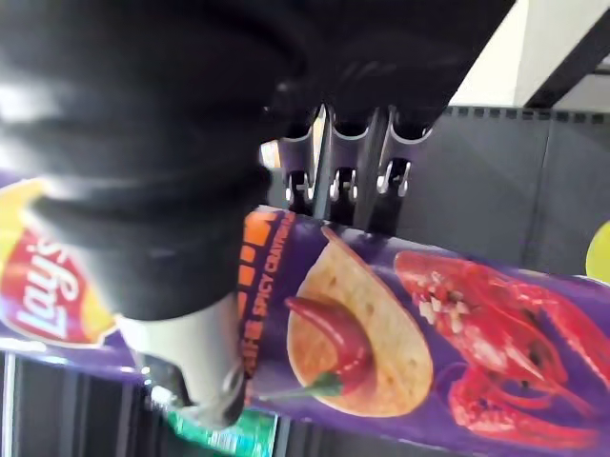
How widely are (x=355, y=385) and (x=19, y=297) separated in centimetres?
10.6

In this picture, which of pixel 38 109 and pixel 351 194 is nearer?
pixel 38 109

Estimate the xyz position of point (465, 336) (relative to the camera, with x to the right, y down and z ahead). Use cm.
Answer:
(5.1, 3.0, 8.8)

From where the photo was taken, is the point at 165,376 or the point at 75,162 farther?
the point at 165,376

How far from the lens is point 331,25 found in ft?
0.166

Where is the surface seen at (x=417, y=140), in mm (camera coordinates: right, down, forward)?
(40, -33, 95)

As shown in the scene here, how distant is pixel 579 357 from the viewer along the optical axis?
86 mm

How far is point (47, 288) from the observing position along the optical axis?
0.288ft

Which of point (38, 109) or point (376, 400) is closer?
point (38, 109)

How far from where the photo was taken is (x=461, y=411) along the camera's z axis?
3.42 inches

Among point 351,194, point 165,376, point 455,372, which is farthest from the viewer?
point 351,194

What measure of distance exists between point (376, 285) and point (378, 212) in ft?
0.138

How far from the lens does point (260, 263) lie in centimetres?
9.2

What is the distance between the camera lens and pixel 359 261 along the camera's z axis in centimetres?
9.4

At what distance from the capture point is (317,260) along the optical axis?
0.094m

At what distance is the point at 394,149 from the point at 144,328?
9.1cm

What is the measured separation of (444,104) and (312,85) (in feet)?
0.143

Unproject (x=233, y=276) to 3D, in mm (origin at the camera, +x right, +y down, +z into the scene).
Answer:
(-14, 8, 66)

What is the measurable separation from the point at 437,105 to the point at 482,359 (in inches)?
2.98

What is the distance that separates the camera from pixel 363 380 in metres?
0.088

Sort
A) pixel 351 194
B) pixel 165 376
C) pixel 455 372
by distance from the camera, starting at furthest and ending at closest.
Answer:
1. pixel 351 194
2. pixel 455 372
3. pixel 165 376

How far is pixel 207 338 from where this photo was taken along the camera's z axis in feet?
0.213

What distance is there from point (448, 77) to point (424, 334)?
0.071m
